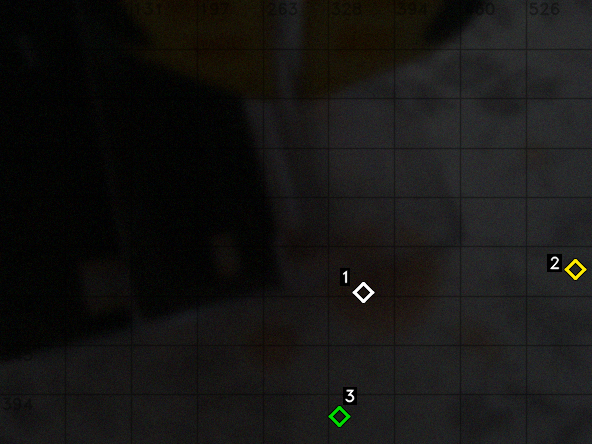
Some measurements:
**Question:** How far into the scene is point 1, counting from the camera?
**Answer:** 15.1 cm or so.

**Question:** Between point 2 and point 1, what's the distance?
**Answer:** About 8.0 cm.

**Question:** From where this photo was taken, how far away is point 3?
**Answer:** It's about 14.8 cm away.

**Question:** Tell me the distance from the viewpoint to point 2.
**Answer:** Looks like 13.4 cm.

